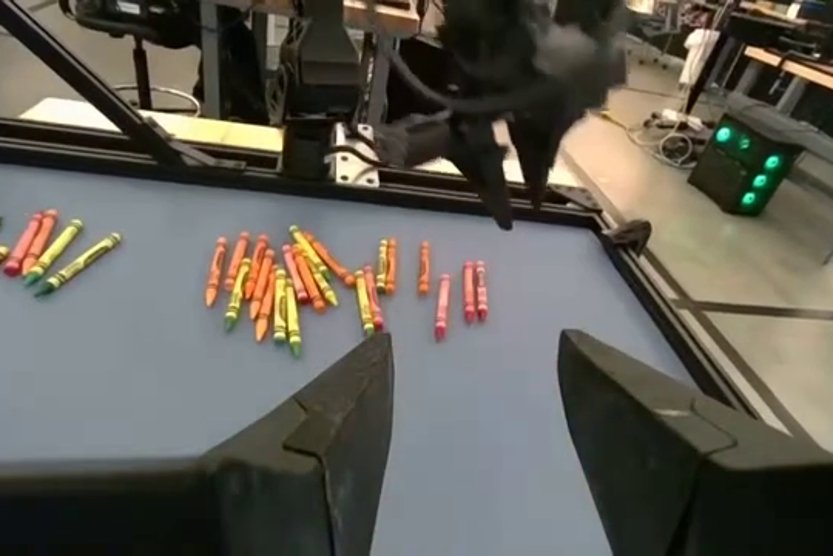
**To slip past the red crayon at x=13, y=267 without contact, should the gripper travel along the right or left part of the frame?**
right

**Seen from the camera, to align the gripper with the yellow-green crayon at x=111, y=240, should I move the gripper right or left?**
left

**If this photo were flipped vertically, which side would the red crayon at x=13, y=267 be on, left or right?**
left

